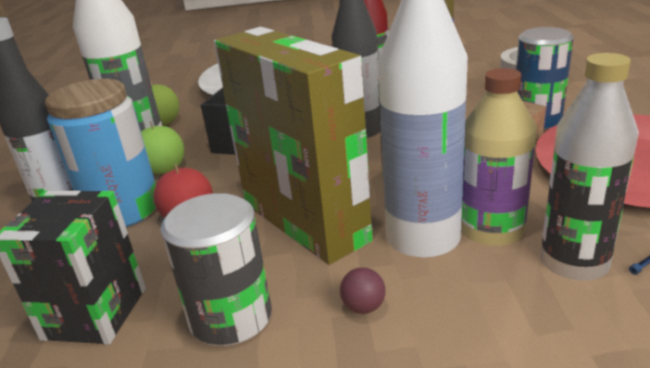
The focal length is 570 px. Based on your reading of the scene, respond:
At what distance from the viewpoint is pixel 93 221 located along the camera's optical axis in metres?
0.466

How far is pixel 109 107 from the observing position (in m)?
0.592

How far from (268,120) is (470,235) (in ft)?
0.755

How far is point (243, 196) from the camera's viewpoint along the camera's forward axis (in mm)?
691

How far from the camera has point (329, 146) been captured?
0.503 metres

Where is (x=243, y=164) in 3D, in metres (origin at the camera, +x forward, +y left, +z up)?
(0.631, 0.090, 0.021)

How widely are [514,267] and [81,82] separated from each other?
497mm

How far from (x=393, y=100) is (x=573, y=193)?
0.547 feet

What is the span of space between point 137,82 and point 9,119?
188 millimetres

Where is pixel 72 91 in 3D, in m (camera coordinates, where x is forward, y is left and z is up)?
(0.614, 0.271, 0.099)

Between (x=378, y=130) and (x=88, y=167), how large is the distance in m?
0.387

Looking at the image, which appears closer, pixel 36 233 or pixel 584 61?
pixel 36 233

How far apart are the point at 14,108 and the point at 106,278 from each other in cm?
24.1

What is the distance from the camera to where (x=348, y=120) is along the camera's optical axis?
0.506 m

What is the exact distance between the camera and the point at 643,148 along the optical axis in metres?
0.692

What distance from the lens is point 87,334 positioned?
487mm

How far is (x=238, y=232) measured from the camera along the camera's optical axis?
1.415 ft

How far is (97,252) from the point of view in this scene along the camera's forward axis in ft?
1.550

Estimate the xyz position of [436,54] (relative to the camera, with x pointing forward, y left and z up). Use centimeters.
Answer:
(46.2, -9.0, 10.4)
